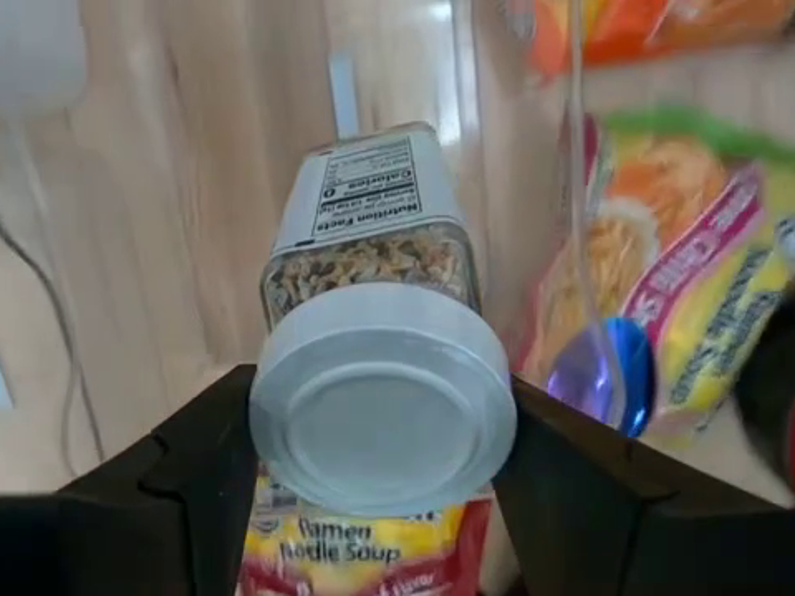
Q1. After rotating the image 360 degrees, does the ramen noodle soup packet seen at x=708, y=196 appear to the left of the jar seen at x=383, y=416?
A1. no

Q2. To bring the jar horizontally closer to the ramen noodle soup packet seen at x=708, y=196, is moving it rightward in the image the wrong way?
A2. no

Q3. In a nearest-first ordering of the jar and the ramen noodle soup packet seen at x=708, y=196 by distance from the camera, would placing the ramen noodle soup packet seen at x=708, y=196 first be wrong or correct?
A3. wrong

